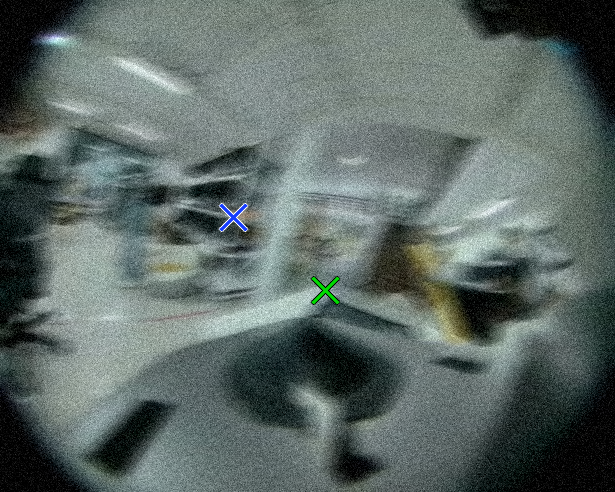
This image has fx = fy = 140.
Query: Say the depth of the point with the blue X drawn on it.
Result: 1.35 m
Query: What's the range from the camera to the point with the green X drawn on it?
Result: 0.65 m
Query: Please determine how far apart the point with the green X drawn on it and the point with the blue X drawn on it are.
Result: 1.18 m
